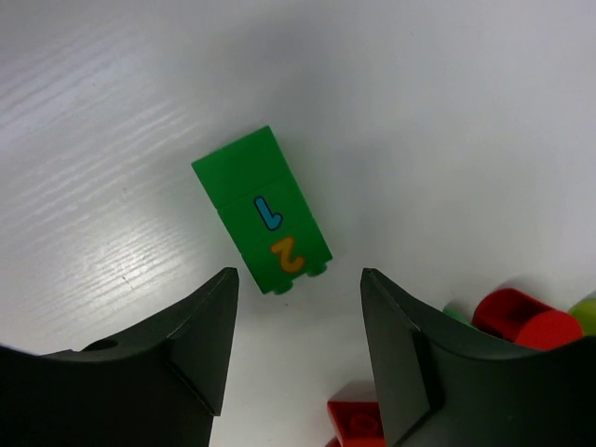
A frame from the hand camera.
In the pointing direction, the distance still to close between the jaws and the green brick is 1.4 centimetres.
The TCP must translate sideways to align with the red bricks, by 10.5 centimetres right.
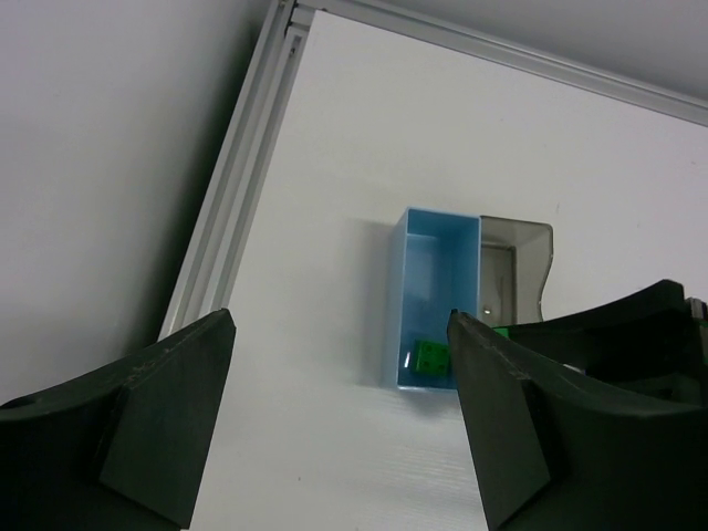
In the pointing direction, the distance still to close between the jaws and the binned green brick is 12.4 centimetres.
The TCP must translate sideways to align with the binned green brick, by 8.0 centimetres right.
